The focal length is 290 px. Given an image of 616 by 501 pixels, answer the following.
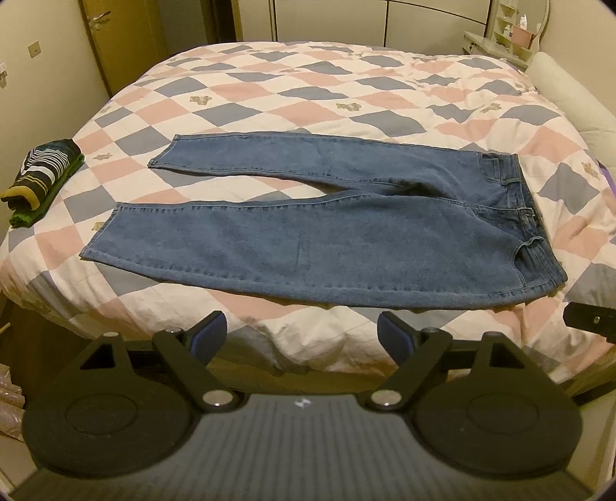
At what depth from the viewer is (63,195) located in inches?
23.83

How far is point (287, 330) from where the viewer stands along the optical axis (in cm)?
40.8

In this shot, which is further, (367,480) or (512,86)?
(512,86)

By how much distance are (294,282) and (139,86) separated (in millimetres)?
1148

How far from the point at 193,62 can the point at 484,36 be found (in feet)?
7.155

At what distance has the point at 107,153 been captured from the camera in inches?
28.11

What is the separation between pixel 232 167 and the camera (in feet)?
2.063

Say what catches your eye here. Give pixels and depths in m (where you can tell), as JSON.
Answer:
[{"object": "shelf", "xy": [500, 38]}, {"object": "wooden door", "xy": [116, 39], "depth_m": 1.429}]

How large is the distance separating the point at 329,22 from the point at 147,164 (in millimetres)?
1989

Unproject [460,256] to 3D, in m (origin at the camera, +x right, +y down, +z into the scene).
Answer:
(0.283, 0.014, 0.467)

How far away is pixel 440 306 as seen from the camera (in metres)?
0.417

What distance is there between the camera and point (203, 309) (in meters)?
0.418

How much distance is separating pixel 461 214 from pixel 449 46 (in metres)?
2.122

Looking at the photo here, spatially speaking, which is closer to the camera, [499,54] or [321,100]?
[321,100]

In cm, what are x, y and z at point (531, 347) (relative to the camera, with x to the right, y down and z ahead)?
(41.0, 17.8, 37.4)

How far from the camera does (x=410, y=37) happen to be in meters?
1.703

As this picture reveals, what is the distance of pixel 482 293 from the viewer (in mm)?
426

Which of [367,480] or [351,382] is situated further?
[351,382]
